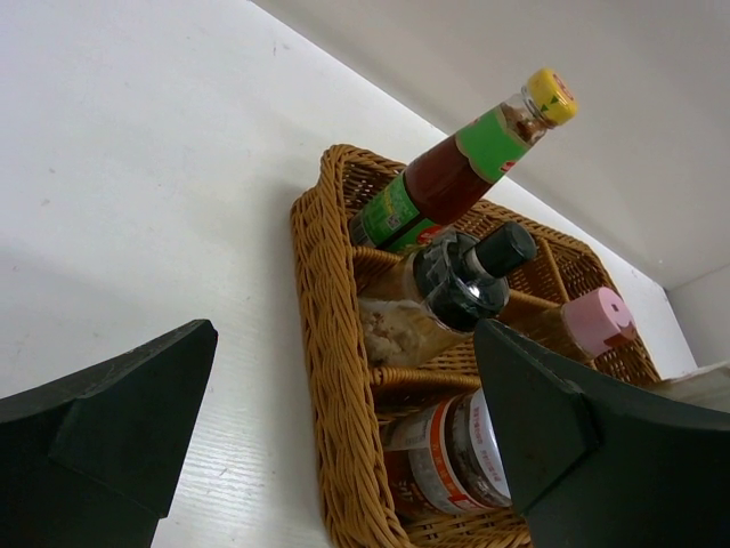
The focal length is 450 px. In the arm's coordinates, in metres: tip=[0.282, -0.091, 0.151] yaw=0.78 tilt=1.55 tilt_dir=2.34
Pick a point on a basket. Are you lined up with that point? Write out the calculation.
Basket: pixel (356, 399)
Going straight down, the gripper lands at: (201, 441)
Error right in the image ≈ 0.059 m
Error up in the image ≈ 0.017 m
Image right, in the arm's axes = (cos(yaw), sin(yaw)) = (cos(0.78), sin(0.78)) = (0.711, 0.703)
Image up, in the arm's axes = (-sin(yaw), cos(yaw)) = (-0.703, 0.711)
Move = error right * image right + error up * image up = 0.059 * (0.711, 0.703) + 0.017 * (-0.703, 0.711) = (0.030, 0.054) m
Goal = tip + move = (0.282, -0.091) + (0.030, 0.054) = (0.312, -0.037) m
Distance to move = sqrt(0.030^2 + 0.054^2) = 0.062 m
Lined up (within 0.02 m)? 0.062 >= 0.02, so no
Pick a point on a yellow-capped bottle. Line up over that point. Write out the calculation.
Yellow-capped bottle: pixel (445, 182)
Going straight down, the gripper lands at: (201, 441)
Error right in the image ≈ 0.085 m
Error up in the image ≈ 0.148 m
Image right, in the arm's axes = (cos(yaw), sin(yaw)) = (cos(0.78), sin(0.78)) = (0.711, 0.703)
Image up, in the arm's axes = (-sin(yaw), cos(yaw)) = (-0.703, 0.711)
Move = error right * image right + error up * image up = 0.085 * (0.711, 0.703) + 0.148 * (-0.703, 0.711) = (-0.044, 0.165) m
Goal = tip + move = (0.282, -0.091) + (-0.044, 0.165) = (0.238, 0.074) m
Distance to move = sqrt((-0.044)^2 + 0.165^2) = 0.171 m
Lined up to begin with (within 0.02 m)? 0.171 >= 0.02, so no
